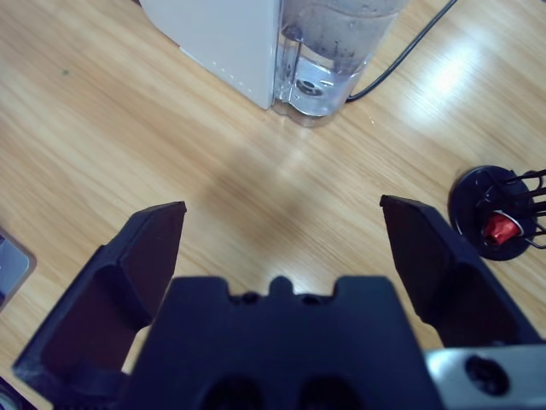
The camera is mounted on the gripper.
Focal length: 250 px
1. checking depth order, point [177, 156] or point [43, 389] nearer the camera? Return JSON.
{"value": "point [43, 389]"}
2. Less than 3 inches between the lens and point [266, 23]? Return JSON.
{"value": false}
3. How far back from the lens is point [163, 133]? Use inches. Return JSON.
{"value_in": 10.9}
4. How far away does point [438, 341] sit from the point where this was shot? Use inches. Return JSON.
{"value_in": 10.1}
